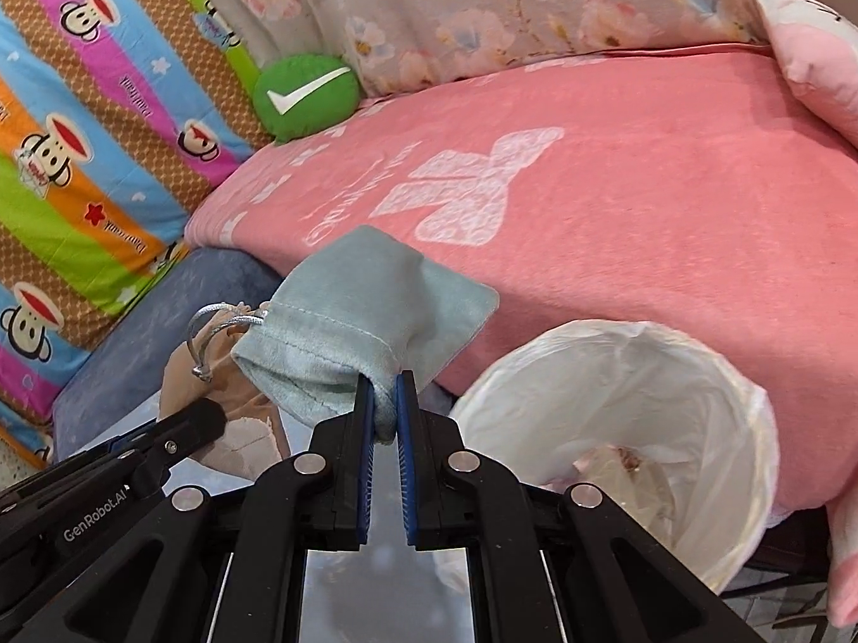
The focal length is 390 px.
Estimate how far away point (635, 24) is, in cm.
53.3
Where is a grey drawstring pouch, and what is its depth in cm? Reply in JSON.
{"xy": [365, 323], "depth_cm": 13.0}
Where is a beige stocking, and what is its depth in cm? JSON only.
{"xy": [187, 374], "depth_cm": 17.1}
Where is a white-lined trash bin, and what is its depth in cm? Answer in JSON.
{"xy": [694, 374], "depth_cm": 23.3}
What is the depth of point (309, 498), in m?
0.070
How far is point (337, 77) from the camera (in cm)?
111.5
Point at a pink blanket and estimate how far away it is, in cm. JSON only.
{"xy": [637, 222], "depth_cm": 31.3}
